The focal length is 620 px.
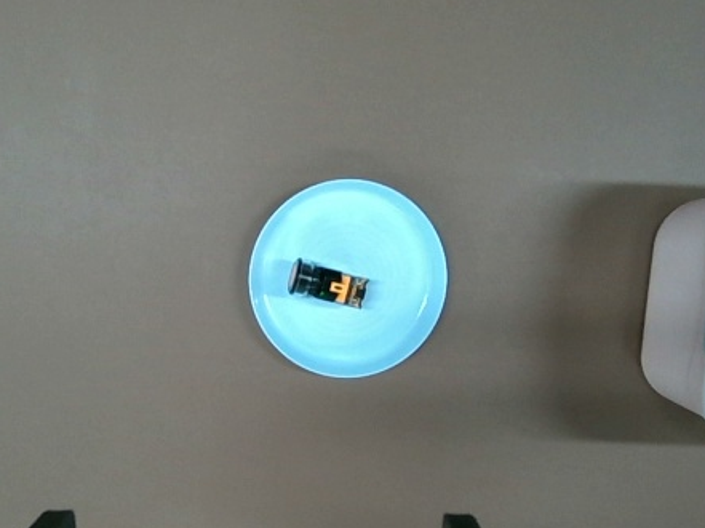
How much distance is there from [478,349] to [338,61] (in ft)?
1.004

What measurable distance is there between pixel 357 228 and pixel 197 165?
0.529ft

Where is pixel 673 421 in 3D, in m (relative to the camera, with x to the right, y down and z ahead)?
(0.325, 0.161, 0.645)

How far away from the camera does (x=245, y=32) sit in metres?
0.580

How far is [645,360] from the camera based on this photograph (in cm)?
62.0

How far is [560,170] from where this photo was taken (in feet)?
2.036

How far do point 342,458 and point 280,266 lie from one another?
201 mm

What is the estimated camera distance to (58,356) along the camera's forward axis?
569mm

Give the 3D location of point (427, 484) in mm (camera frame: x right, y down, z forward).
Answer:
(75, 222, 618)

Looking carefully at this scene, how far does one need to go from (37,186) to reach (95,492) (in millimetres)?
302

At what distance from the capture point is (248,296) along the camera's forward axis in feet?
1.937

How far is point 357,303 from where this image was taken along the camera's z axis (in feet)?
1.872

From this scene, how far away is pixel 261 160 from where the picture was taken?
0.587 metres

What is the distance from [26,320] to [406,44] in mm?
444

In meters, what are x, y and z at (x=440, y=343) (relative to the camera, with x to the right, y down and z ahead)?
(0.085, 0.078, 0.614)

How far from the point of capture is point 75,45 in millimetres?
562

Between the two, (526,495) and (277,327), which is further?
(526,495)

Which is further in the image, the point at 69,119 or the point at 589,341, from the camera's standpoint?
the point at 589,341

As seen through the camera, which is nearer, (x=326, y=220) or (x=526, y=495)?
(x=326, y=220)

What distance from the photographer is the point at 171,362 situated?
58.3 centimetres

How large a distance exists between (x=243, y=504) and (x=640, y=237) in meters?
0.471
